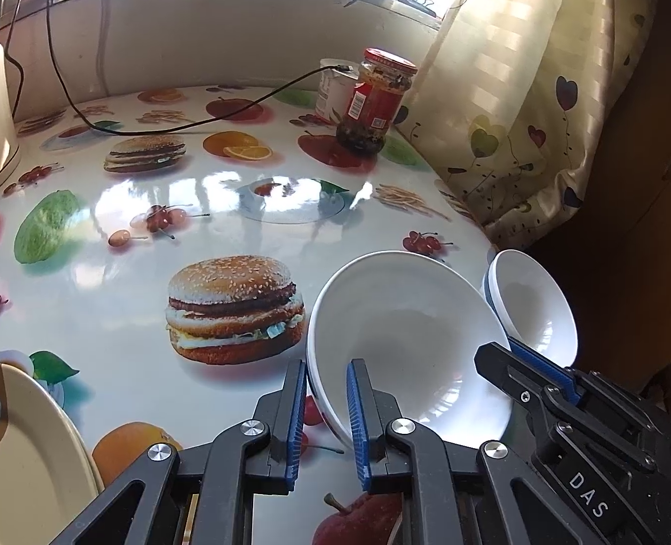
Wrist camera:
Using depth, how far is the spot at (134,88) from the spot at (375,64)? In centimetres, please.
38.1cm.
the depth at the spot at (134,88)? In centimetres, please.
34.7cm.
Can you tell me which is farther away, the spot at (367,542) or the spot at (472,475)?
The spot at (367,542).
The spot at (102,419): less than 5.9cm from camera? True or false?
False.
Can you tell how far the spot at (375,64) is from the camera? In centimetres, please.
28.2cm.
Assess if the spot at (221,116) is at a larger distance from the camera than the spot at (473,122). True or false?
False.
